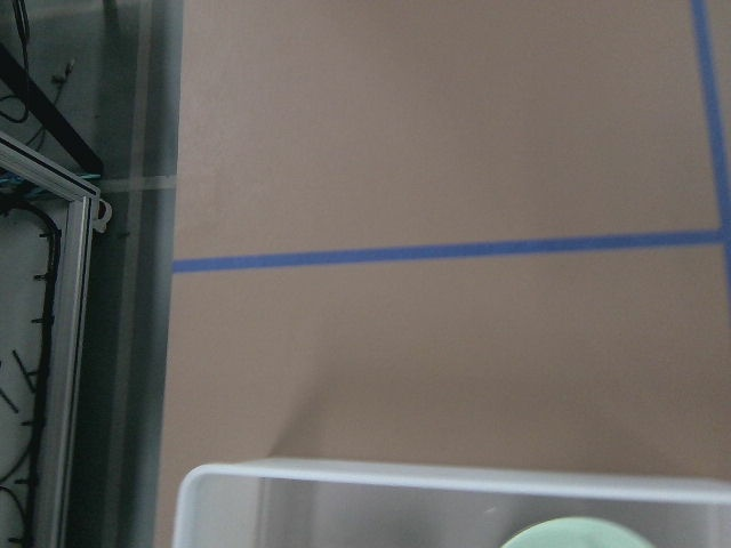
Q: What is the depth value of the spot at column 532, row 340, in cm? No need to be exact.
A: 41 cm
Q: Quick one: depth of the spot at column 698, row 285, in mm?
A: 410 mm
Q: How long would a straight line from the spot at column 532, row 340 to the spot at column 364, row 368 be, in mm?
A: 130 mm
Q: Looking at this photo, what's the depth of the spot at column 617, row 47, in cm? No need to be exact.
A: 46 cm
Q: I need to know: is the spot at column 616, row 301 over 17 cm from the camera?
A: yes
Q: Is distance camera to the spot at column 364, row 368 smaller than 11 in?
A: no
